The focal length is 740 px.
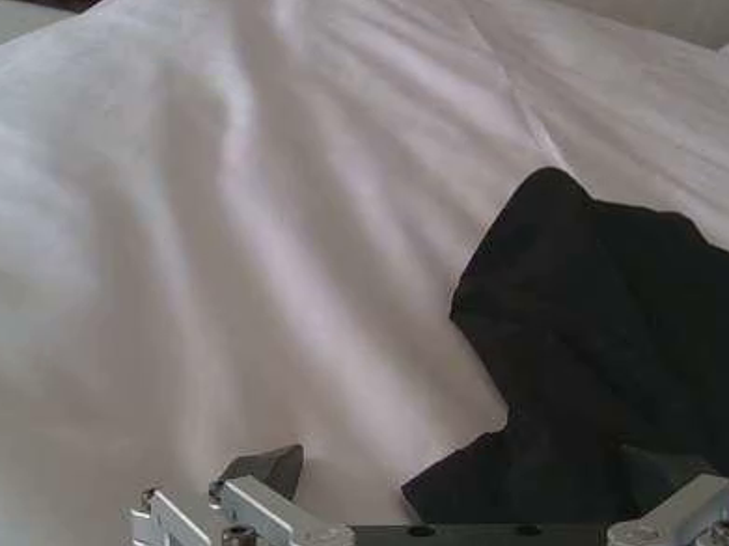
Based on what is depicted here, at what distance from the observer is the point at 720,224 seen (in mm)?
457

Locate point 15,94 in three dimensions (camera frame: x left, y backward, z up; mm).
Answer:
(191, -421, 98)

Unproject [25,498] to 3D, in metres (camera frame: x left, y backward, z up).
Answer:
(0.078, -0.173, -0.052)

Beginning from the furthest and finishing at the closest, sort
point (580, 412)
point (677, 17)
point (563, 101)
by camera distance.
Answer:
point (677, 17) → point (563, 101) → point (580, 412)

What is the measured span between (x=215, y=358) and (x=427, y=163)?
235 mm

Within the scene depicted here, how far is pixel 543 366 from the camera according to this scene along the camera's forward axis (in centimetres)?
25.8

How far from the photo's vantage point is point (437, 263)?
0.332 meters

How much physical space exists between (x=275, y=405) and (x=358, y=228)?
5.39 inches

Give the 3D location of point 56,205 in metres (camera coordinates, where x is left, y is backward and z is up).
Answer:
(0.122, -0.303, 0.027)

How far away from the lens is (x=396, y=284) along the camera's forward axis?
0.310 metres

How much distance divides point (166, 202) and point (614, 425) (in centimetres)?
20.7

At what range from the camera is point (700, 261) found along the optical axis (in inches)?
14.06

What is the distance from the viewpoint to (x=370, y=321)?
0.281 metres

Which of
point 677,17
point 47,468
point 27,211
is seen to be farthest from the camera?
point 677,17

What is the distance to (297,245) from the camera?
1.054 feet

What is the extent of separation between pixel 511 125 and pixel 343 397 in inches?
13.50

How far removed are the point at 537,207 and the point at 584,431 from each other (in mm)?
150

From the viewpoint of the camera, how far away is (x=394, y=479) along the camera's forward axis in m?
0.210

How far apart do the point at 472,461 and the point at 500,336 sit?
7.1cm

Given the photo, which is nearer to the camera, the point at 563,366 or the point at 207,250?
the point at 563,366

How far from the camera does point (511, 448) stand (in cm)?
22.4

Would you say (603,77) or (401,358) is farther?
(603,77)

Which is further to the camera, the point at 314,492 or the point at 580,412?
the point at 580,412
